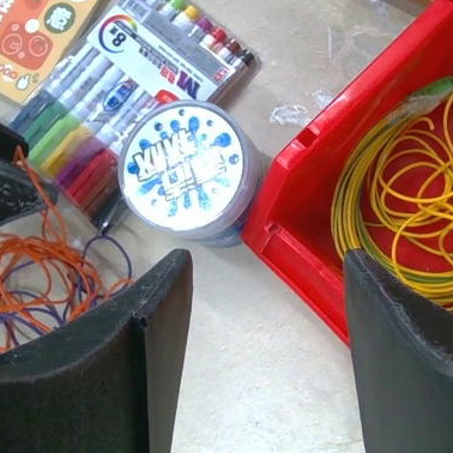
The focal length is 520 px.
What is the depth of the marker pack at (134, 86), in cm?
31.8
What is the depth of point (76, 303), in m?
0.314
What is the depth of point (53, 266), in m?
0.320
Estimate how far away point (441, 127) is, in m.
0.281
